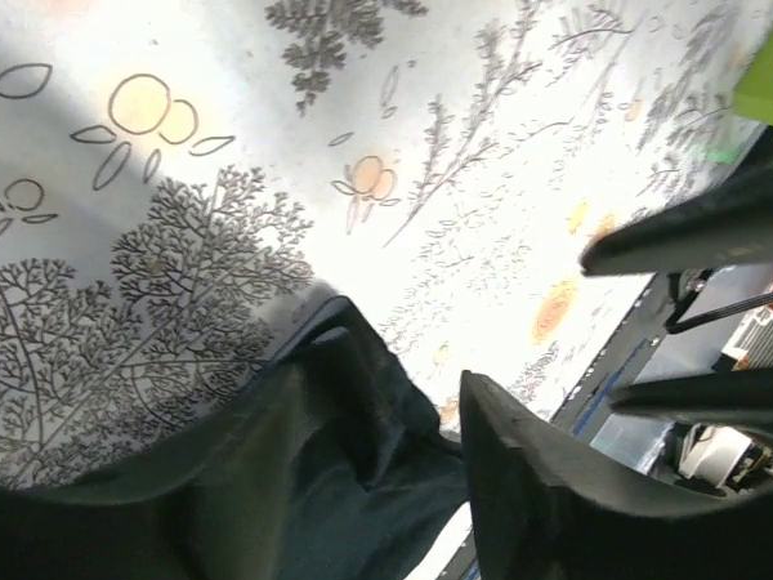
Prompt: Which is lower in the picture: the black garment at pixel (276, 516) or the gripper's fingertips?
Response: In the picture, the black garment at pixel (276, 516) appears lower than the gripper's fingertips.

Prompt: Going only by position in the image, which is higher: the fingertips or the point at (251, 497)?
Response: In the image, the fingertips appear higher than the point at (251, 497).

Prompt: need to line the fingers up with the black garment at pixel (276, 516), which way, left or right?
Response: Left, as far as I can tell.

